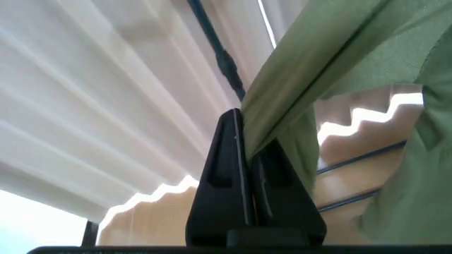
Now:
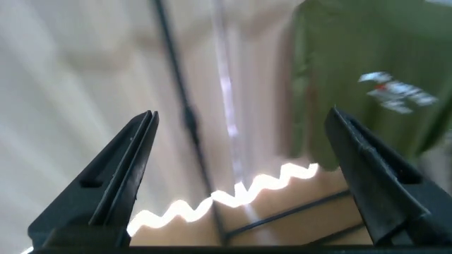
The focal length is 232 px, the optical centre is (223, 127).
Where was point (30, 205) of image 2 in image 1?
[127, 160]
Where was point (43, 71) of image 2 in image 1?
[109, 47]
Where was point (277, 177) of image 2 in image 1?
[346, 123]
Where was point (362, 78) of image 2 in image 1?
out of view
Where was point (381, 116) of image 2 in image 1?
out of view
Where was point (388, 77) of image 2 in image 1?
out of view
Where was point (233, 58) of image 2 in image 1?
out of view
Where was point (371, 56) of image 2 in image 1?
out of view
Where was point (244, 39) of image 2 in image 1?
out of view
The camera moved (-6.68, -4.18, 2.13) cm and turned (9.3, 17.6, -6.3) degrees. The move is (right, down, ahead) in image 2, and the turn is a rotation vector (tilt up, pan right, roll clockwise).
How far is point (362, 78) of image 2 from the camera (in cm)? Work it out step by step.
In image 1: out of view, so can't triangulate
Depth by eye ≈ 51.1 cm
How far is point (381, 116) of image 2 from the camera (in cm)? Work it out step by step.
In image 1: out of view, so can't triangulate
Depth by eye ≈ 53.4 cm
